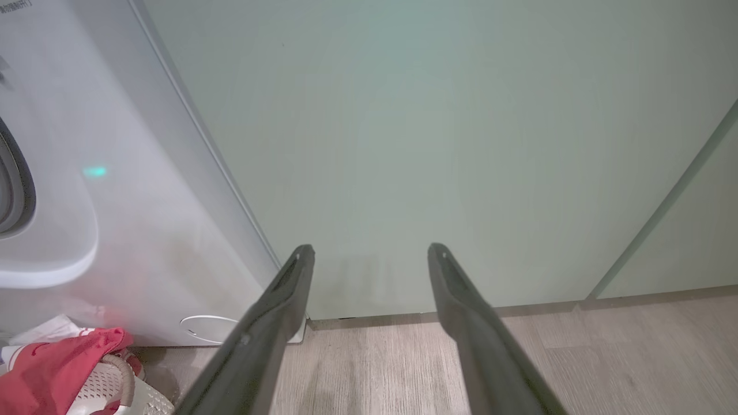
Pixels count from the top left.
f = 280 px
[request] From where this photo was taken, how far away is pixel (435, 238)? (Unit: metres)
[reply] 0.31 metres
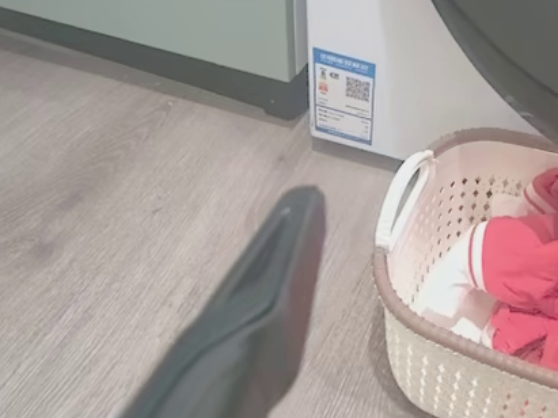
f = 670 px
[request] From where this photo was taken, how far away is pixel (60, 342)? (Unit: metres)
[reply] 0.66 metres
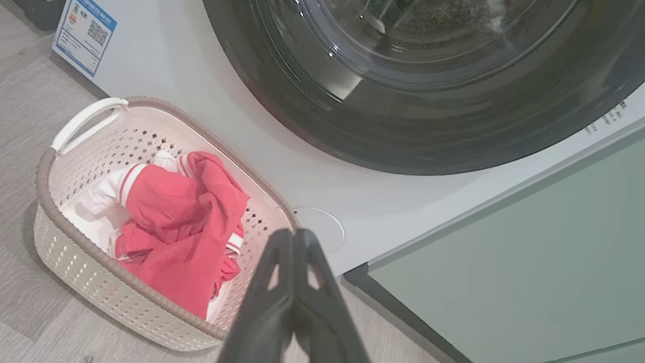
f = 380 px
[request] From where this photo was taken, how far away is pixel (484, 49)? (Unit: metres)
[reply] 0.46 metres
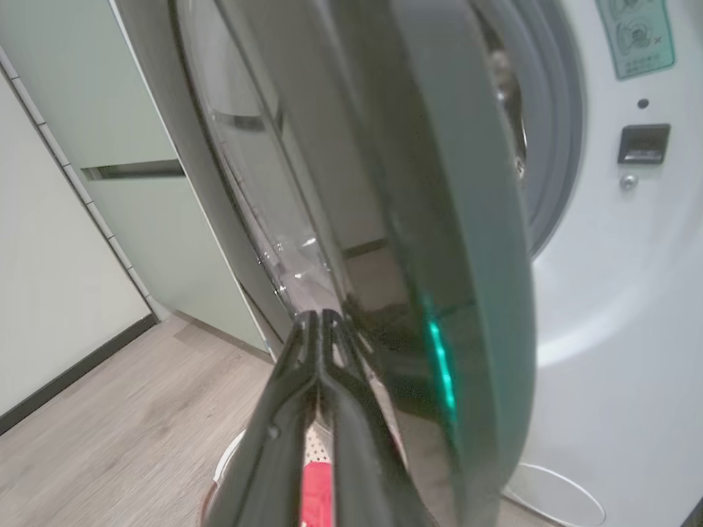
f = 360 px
[request] From where this photo was taken, how far away is pixel (660, 47)? (Unit: metres)
[reply] 0.20 metres
